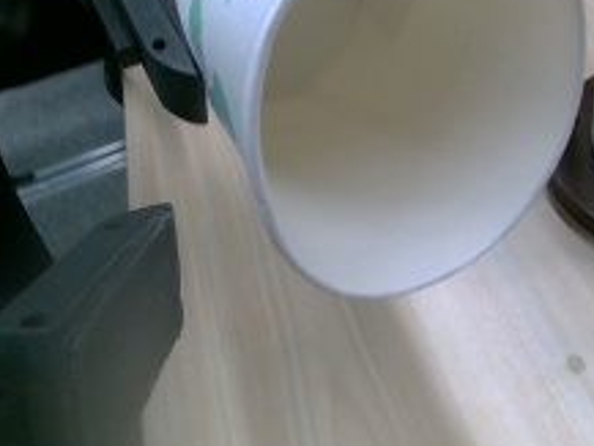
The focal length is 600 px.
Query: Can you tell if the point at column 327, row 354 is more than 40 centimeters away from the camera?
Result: no
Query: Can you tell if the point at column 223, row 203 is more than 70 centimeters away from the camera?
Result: no
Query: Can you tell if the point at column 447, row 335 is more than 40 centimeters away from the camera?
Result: no
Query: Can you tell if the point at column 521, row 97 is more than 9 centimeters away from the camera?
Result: yes
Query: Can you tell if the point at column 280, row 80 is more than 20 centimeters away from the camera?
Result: no
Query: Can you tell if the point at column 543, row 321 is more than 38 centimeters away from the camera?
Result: no
